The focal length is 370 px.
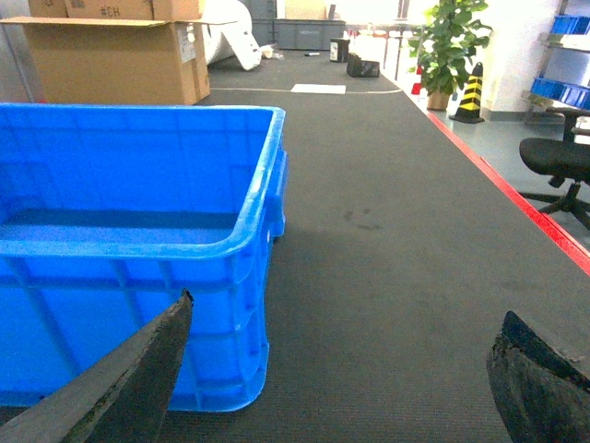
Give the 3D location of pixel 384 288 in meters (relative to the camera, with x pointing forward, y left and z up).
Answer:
(0.430, -0.096, -0.069)

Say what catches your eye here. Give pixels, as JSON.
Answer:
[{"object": "yellow-and-black striped cone", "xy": [471, 92]}, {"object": "green leafy plant", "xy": [447, 41]}]

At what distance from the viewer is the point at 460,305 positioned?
0.406m

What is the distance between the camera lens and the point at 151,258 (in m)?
0.201

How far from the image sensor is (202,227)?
0.517 meters

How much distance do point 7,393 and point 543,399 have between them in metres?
0.356

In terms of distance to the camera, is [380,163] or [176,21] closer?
[380,163]

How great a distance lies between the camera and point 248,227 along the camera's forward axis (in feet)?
0.760

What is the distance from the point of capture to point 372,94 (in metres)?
1.348

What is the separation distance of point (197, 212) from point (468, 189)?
0.483 metres

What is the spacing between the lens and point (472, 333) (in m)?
0.371

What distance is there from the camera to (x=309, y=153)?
32.63 inches

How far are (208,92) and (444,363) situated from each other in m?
1.224

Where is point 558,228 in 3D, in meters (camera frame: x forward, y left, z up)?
(0.556, -0.388, 0.001)

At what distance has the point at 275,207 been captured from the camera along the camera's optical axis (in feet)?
1.072

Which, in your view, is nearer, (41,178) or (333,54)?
(41,178)

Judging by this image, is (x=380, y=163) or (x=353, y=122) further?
(x=353, y=122)

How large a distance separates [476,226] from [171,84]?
0.934 metres
